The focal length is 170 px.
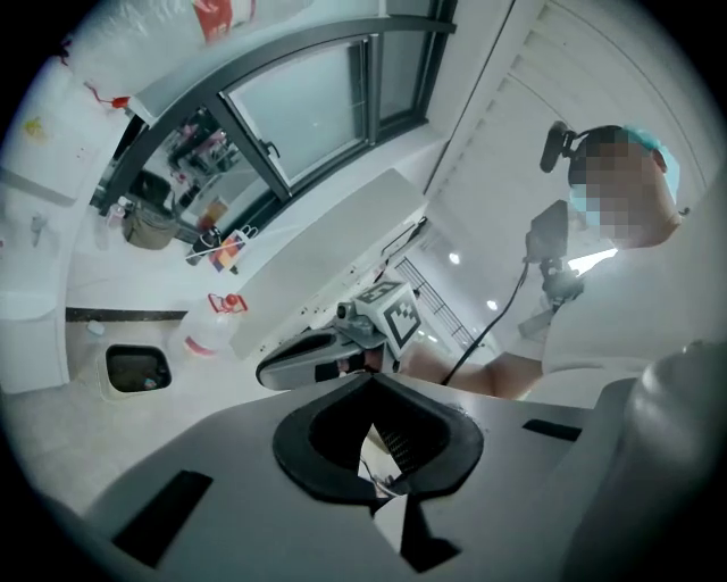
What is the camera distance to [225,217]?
110.3cm

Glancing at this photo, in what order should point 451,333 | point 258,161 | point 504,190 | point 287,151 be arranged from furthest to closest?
point 451,333 > point 504,190 > point 287,151 > point 258,161

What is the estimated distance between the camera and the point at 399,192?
118.3 centimetres

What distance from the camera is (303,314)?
123.2 cm

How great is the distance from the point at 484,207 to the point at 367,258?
177.7 cm

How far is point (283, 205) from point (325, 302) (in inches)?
35.14

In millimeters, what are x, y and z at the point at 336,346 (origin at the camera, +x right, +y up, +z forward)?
(-30, -57, 169)

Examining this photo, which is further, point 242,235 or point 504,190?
point 504,190

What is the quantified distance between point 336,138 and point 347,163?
21.4cm

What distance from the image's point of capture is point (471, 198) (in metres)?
1.890

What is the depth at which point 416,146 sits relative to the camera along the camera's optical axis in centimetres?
123.4

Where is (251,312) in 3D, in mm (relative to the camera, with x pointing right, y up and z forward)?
(-839, -161, 1113)

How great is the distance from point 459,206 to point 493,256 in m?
0.930

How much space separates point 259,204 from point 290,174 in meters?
0.357

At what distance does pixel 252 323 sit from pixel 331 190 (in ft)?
3.789

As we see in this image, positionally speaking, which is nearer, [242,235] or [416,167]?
[242,235]

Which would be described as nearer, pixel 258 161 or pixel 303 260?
pixel 258 161

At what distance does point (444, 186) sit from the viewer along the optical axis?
213.2 centimetres

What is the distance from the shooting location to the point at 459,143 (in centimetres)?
135.0

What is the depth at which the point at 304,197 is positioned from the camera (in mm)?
1191

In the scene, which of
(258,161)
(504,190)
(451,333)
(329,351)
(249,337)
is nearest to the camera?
(329,351)

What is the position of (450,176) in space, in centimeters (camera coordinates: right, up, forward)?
(111.7, 151.3, 191.2)

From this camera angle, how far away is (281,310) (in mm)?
1113
